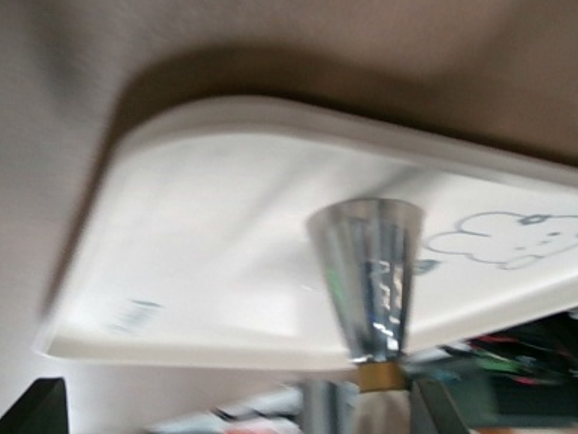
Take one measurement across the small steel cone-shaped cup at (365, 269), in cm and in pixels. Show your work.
Real span ≈ 5.1 cm
Edges: (365, 199), (365, 362)
Apparent span = 362 − 199 = 163 px
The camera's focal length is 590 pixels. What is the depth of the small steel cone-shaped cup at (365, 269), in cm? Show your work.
Depth = focal length × real span ÷ apparent span = 590 × 5.1 ÷ 163 = 18.5 cm
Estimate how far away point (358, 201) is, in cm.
18.4
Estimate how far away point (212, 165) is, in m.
0.155
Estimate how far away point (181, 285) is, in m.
0.264
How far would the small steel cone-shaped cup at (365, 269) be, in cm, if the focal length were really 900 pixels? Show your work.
Depth = focal length × real span ÷ apparent span = 900 × 5.1 ÷ 163 = 28.2 cm
